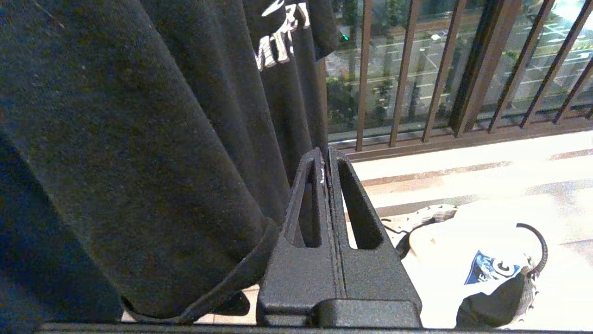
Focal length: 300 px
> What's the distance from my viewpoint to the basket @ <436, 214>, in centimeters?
Roughly 92 centimeters.
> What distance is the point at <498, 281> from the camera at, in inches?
30 inches, roughly.
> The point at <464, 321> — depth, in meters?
Maybe 0.74 meters.
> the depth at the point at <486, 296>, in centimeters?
It's 75 centimeters away.
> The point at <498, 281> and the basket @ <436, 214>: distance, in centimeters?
approx 23 centimeters
